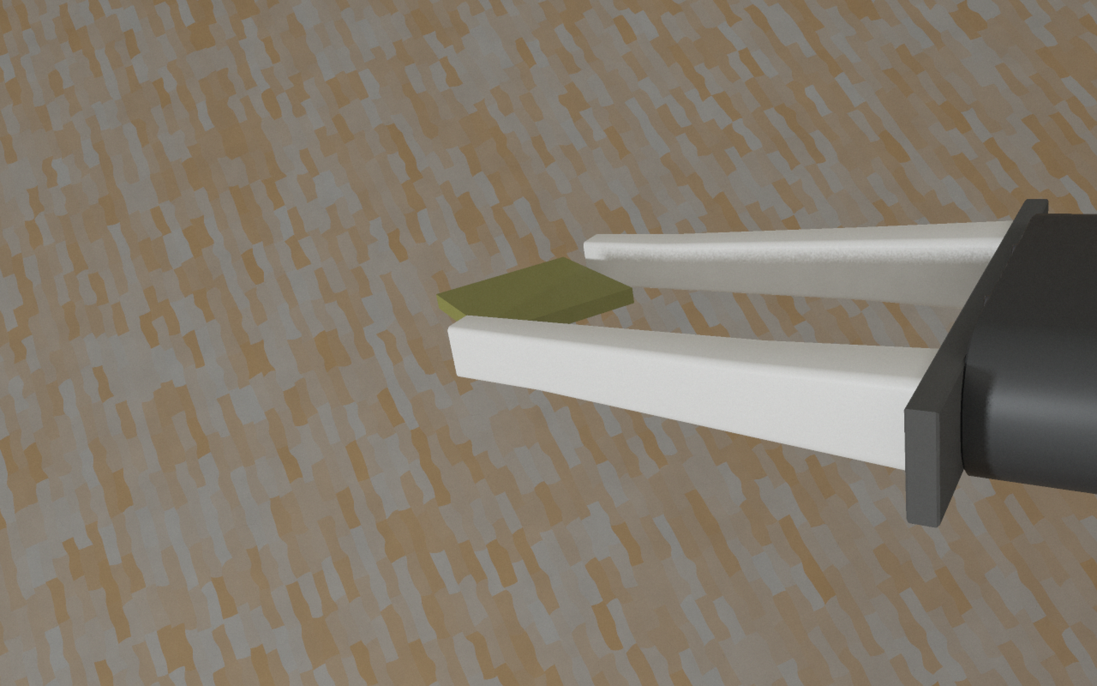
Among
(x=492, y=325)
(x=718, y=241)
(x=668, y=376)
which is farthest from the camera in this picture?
(x=718, y=241)

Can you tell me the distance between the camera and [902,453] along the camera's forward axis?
0.192 m

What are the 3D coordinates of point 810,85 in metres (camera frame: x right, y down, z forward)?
(0.411, -0.404, 1.531)

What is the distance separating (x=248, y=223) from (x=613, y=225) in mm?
577

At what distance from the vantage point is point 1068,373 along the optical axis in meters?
0.175

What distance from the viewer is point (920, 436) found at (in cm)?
17.3

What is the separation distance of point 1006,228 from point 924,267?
0.074 feet

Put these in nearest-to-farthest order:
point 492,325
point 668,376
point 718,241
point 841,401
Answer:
point 841,401 → point 668,376 → point 492,325 → point 718,241

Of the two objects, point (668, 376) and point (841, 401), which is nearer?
point (841, 401)

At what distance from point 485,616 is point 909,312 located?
723 millimetres

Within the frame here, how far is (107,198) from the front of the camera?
1.589m

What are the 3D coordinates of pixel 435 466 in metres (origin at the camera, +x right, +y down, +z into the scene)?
(-0.158, 0.172, 1.365)

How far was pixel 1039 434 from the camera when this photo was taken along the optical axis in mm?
179

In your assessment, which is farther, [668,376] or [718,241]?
[718,241]

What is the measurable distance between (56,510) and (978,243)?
143.3 centimetres

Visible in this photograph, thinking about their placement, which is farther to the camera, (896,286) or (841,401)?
(896,286)

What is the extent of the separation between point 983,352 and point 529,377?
109mm

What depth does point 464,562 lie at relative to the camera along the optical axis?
1.312m

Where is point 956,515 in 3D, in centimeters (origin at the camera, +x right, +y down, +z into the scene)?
(53.1, 22.5, 126.8)

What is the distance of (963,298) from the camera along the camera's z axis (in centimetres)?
26.0

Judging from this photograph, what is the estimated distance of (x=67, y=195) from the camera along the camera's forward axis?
5.245ft

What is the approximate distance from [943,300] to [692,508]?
1.073 metres

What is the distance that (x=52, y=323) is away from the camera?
1513 millimetres
